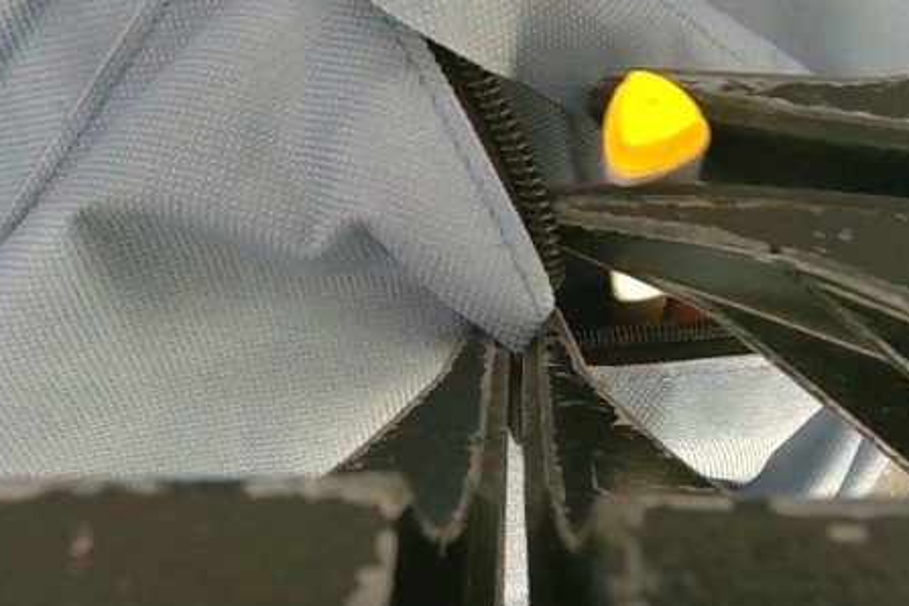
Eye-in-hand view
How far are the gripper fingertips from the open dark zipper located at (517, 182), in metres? About 0.033m from the open dark zipper located at (517, 182).
